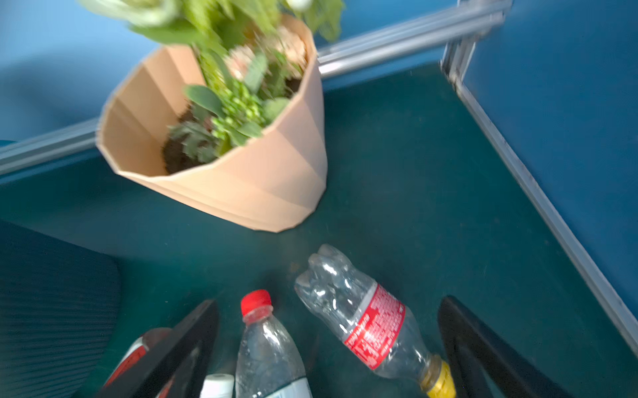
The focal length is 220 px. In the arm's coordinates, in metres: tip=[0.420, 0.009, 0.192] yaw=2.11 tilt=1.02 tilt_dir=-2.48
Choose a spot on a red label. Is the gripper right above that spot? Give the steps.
Red label: pixel (371, 340)
Spot straight below the gripper: (344, 321)
Error right in the picture ≈ 0.021 m
Error up in the picture ≈ -0.014 m
Picture right, in the arm's axes = (cos(yaw), sin(yaw)) = (cos(2.11), sin(2.11)) = (-0.513, 0.858)
Picture up, in the arm's axes = (-sin(yaw), cos(yaw)) = (-0.858, -0.513)
Move = error right × picture right + error up × picture up = 0.021 × (-0.513, 0.858) + (-0.014) × (-0.858, -0.513) = (0.001, 0.025) m
Goal = tip + move = (0.420, 0.009) + (0.001, 0.025) = (0.421, 0.034) m
Length of the move = √(0.001² + 0.025²) = 0.025 m
Lined up (within 0.02 m)? 0.025 ≥ 0.02, so no
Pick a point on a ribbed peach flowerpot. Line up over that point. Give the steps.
Ribbed peach flowerpot: pixel (262, 187)
Spot straight below the gripper: (344, 321)
Error right in the picture ≈ -0.057 m
Error up in the picture ≈ 0.091 m
Picture right, in the arm's axes = (cos(yaw), sin(yaw)) = (cos(2.11), sin(2.11)) = (-0.513, 0.858)
Picture up, in the arm's axes = (-sin(yaw), cos(yaw)) = (-0.858, -0.513)
Move = error right × picture right + error up × picture up = -0.057 × (-0.513, 0.858) + 0.091 × (-0.858, -0.513) = (-0.049, -0.096) m
Goal = tip + move = (0.420, 0.009) + (-0.049, -0.096) = (0.371, -0.087) m
Length of the move = √((-0.049)² + (-0.096)²) = 0.108 m
Lined up before moving (within 0.02 m)? 0.108 ≥ 0.02, so no
